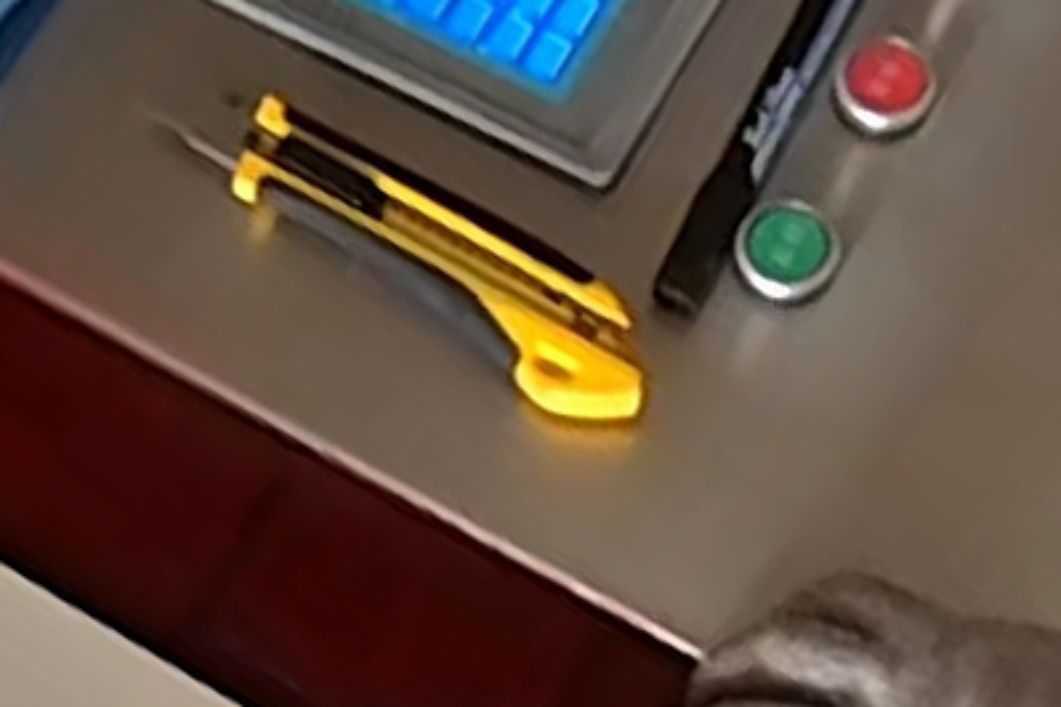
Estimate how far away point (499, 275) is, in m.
0.497
